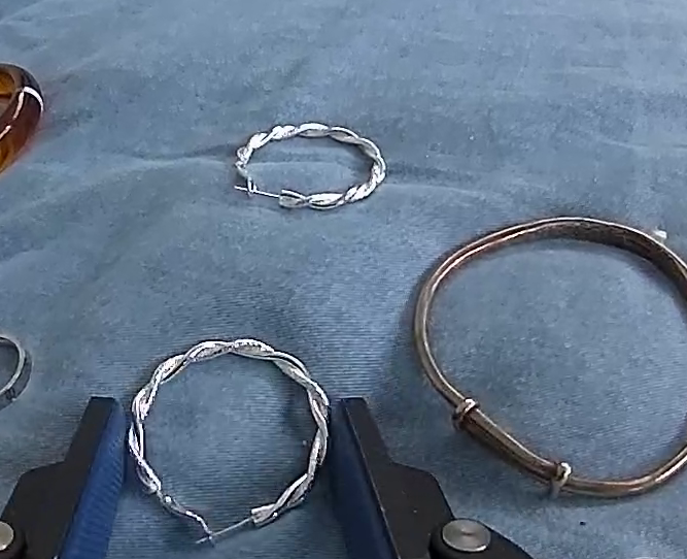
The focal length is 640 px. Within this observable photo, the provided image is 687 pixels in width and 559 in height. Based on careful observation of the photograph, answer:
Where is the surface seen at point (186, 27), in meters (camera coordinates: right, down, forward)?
(-0.057, -0.095, 0.221)

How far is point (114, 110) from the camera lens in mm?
190

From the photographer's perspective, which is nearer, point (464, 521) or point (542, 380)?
point (464, 521)

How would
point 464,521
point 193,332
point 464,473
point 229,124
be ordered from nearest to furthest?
1. point 464,521
2. point 464,473
3. point 193,332
4. point 229,124

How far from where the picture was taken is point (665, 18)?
22.0 cm

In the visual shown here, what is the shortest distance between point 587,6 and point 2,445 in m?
0.25

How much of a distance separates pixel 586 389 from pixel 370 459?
0.05 m

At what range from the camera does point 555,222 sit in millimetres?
146

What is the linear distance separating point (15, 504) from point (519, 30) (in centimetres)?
21.0

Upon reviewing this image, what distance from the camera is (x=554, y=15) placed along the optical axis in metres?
0.22

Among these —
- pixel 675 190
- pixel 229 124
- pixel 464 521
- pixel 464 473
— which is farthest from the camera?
pixel 229 124

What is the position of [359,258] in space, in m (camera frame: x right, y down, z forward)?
(0.004, -0.005, 0.142)

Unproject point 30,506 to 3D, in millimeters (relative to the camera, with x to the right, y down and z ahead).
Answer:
(-44, 34, 79)

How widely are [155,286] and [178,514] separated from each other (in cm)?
5.6

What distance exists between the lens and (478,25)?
0.694ft

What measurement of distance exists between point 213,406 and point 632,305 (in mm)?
92

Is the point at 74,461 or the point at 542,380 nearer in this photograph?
the point at 74,461

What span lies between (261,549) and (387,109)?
0.12 m

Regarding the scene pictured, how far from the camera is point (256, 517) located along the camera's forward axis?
103 millimetres

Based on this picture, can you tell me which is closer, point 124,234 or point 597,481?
point 597,481

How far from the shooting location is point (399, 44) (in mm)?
203

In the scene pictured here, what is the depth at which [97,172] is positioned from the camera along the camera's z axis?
17.1cm

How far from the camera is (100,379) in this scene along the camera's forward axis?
12.5 centimetres
